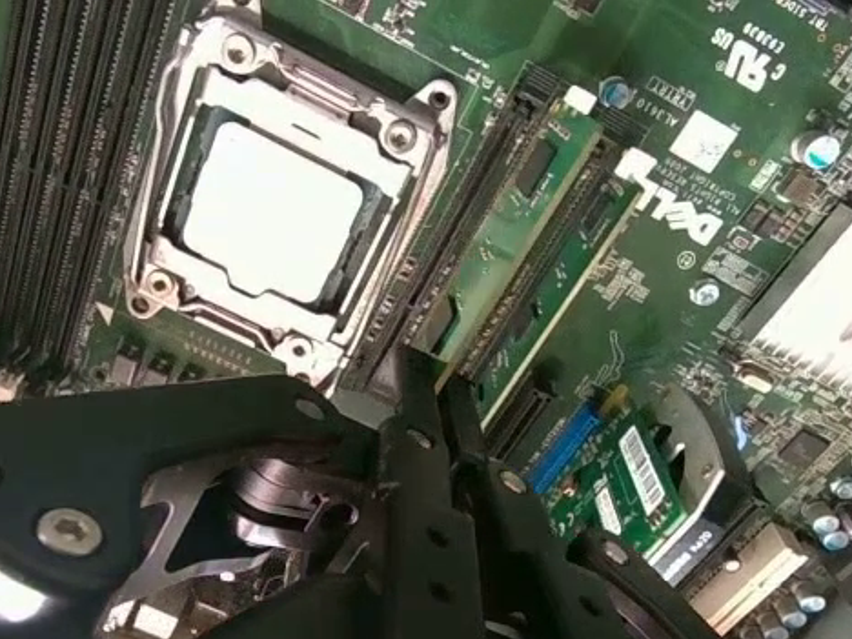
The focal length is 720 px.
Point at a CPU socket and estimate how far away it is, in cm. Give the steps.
Position in the image: (290, 188)
Edge pixels: (228, 334), (325, 67)
Size in pixels = √((325 − 228)² + (334 − 67)²) = 284 px
Real size ≈ 8.1 cm
Depth = focal length × real size ÷ size in pixels = 720 × 8.1 ÷ 284 = 20.5 cm
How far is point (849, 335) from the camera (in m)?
0.200
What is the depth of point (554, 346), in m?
0.222
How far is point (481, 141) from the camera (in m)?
0.193
